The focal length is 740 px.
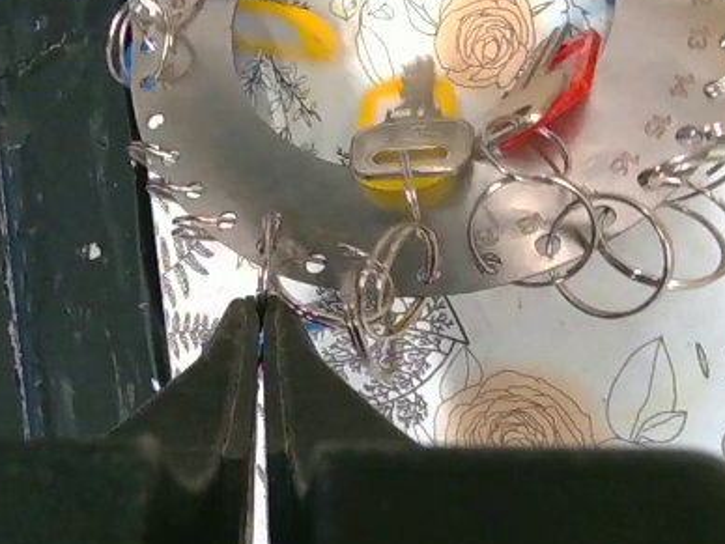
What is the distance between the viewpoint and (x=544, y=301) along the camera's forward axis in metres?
0.191

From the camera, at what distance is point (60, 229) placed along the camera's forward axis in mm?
256

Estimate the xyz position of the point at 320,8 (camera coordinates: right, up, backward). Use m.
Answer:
(-0.012, 0.077, -0.209)

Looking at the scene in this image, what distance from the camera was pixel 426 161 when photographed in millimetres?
149

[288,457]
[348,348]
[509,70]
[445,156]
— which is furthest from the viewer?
[348,348]

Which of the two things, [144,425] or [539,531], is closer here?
[539,531]

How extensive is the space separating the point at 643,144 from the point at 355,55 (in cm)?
8.9

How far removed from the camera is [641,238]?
0.181m

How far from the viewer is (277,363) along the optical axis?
106mm

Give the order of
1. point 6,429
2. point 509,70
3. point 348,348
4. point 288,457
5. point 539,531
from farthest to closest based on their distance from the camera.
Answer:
1. point 6,429
2. point 348,348
3. point 509,70
4. point 288,457
5. point 539,531

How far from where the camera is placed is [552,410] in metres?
0.192

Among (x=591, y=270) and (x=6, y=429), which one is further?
(x=6, y=429)

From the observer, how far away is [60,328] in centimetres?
25.9

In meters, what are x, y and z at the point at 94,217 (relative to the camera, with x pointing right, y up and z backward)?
(-0.095, 0.019, -0.250)

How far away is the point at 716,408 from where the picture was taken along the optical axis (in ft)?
0.585

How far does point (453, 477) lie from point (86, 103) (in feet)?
0.805

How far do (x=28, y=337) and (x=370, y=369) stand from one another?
0.138 meters

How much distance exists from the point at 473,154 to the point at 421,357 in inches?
2.84

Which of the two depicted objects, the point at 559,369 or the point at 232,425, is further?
the point at 559,369

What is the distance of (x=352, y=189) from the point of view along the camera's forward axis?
0.160 metres

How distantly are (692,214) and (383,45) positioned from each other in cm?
8.9

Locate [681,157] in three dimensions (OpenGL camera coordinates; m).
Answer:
(0.060, 0.022, -0.146)

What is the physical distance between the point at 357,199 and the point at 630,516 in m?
0.128
